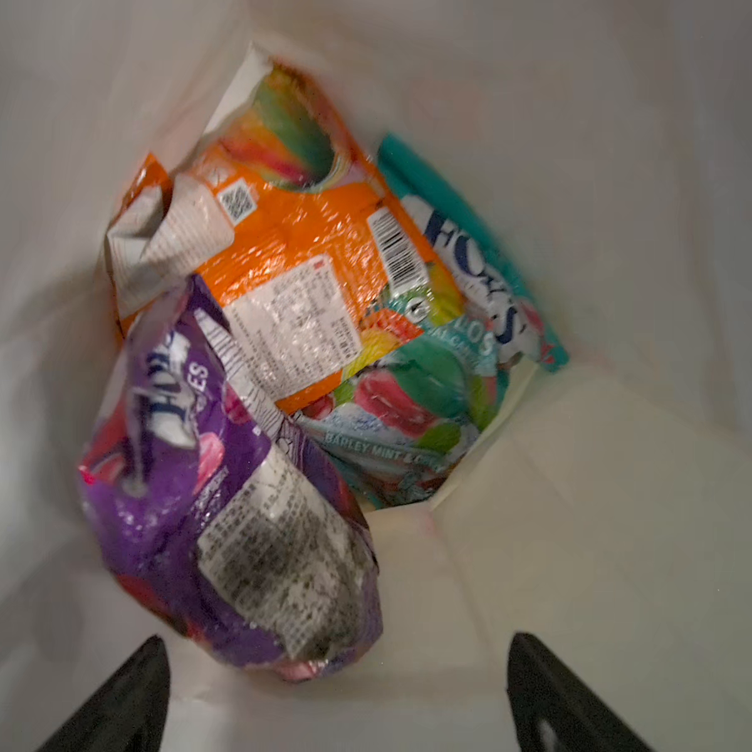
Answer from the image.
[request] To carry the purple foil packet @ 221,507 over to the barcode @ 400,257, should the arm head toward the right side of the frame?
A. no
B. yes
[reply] B
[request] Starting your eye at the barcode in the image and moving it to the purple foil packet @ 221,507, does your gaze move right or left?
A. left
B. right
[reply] A
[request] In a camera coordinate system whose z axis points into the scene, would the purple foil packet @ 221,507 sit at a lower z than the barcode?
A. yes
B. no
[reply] A
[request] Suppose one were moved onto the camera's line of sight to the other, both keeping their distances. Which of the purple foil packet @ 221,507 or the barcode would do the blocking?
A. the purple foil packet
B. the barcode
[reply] A
